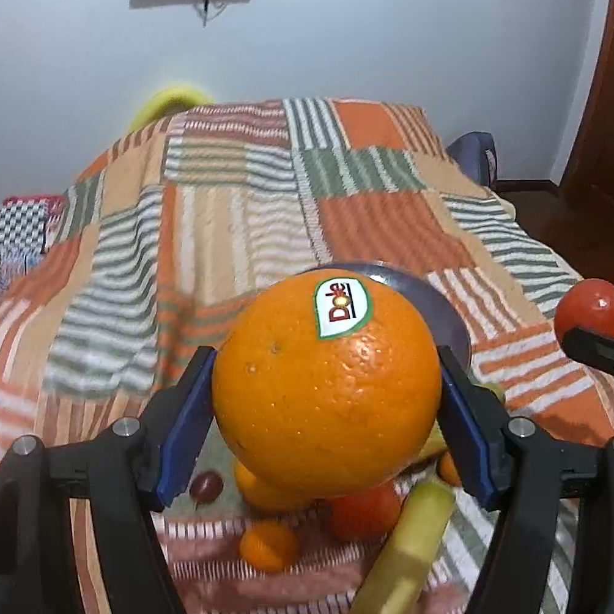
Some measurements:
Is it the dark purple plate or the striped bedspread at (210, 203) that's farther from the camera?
The striped bedspread.
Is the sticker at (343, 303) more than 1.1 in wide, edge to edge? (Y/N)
N.
